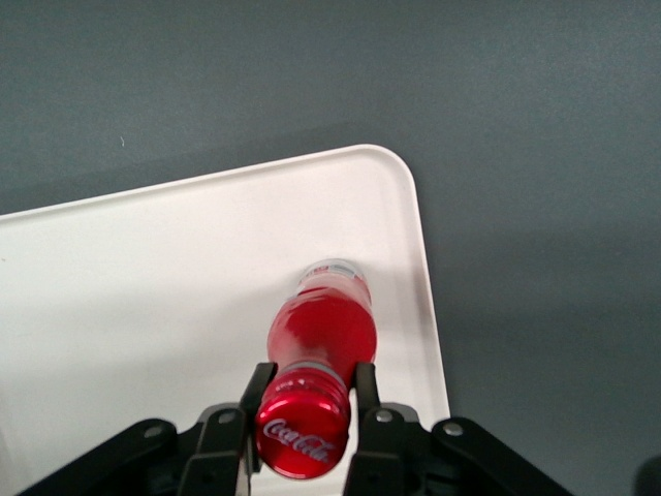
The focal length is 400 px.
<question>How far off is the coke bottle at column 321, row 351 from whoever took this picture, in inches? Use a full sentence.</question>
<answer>In camera coordinates, the coke bottle at column 321, row 351 has a depth of 6.2 inches.</answer>
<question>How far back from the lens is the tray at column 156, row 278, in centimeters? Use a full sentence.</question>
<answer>The z-distance from the camera to the tray at column 156, row 278 is 30.2 centimeters.</answer>
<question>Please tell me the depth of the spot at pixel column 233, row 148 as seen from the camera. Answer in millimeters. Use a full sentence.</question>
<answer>In this image, the depth of the spot at pixel column 233, row 148 is roughly 287 millimeters.</answer>
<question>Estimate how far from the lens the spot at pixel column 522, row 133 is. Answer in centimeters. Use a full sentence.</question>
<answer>The camera sees the spot at pixel column 522, row 133 at a depth of 28.0 centimeters.</answer>
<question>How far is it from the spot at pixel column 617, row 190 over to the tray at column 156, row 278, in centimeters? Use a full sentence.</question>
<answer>A string stretched from the spot at pixel column 617, row 190 to the tray at column 156, row 278 would measure 34.6 centimeters.</answer>
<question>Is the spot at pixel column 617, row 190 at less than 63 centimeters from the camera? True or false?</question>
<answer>True</answer>
